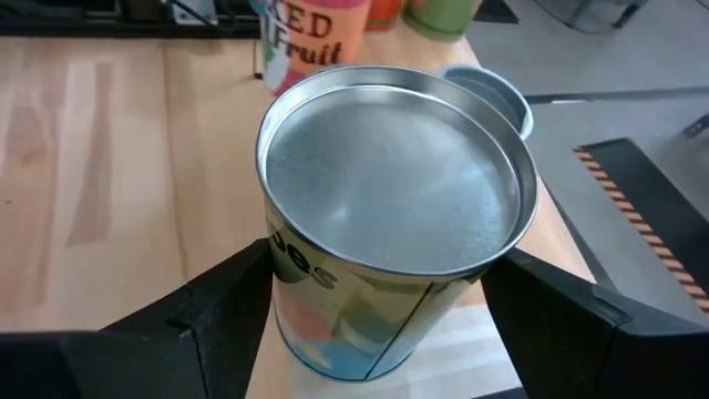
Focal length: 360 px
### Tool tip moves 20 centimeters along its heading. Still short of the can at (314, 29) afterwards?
No

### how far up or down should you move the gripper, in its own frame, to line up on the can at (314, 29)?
Up by 7.4 centimeters

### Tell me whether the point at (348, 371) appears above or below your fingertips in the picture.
Below

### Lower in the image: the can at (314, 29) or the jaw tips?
The jaw tips

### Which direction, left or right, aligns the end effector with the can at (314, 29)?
Left

